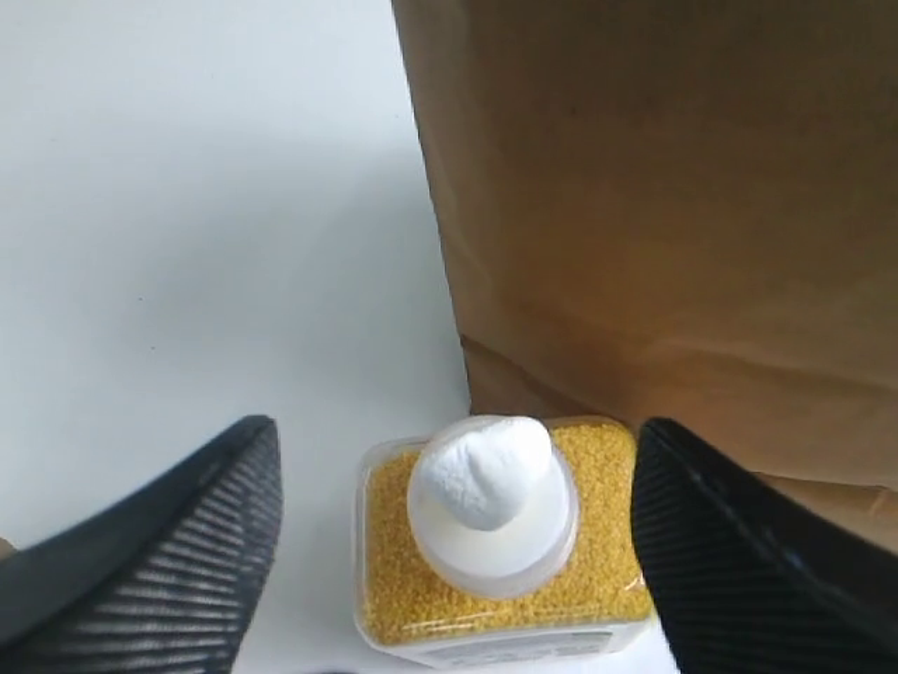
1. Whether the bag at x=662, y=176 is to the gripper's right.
yes
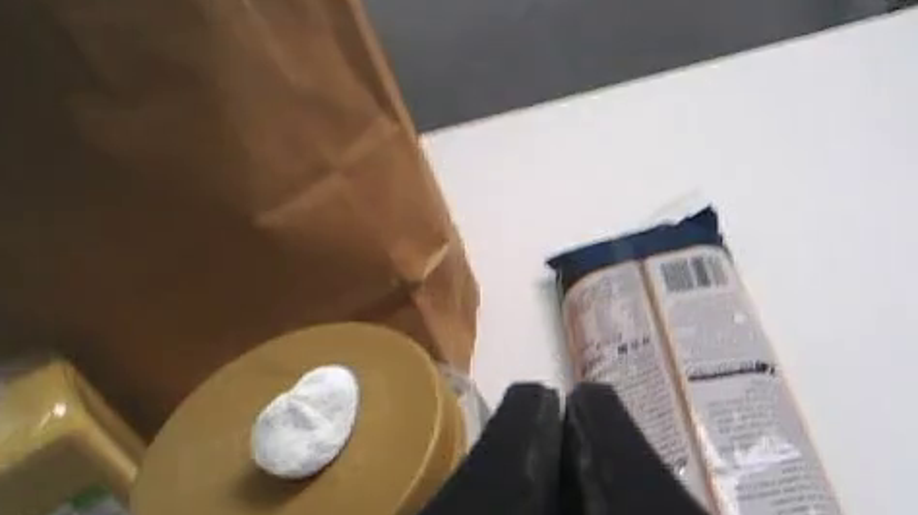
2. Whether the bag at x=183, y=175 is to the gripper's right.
no
